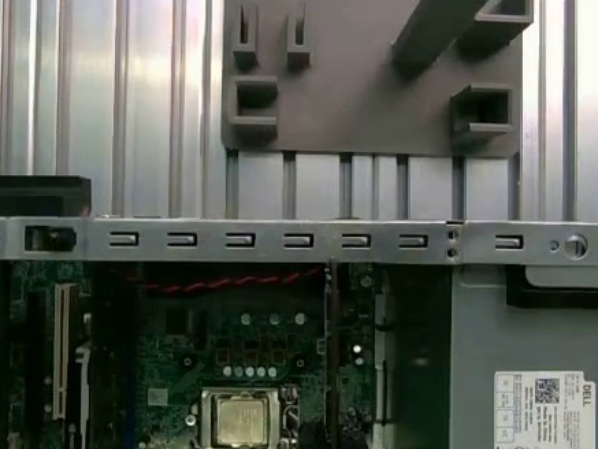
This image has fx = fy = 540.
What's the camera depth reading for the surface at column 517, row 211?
Around 38 centimeters.
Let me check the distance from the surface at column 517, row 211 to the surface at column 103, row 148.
Around 29 centimeters.
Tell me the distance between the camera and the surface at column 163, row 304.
Around 36 centimeters.
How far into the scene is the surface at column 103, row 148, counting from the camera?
Around 37 centimeters.
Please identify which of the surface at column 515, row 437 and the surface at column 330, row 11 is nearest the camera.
The surface at column 515, row 437.
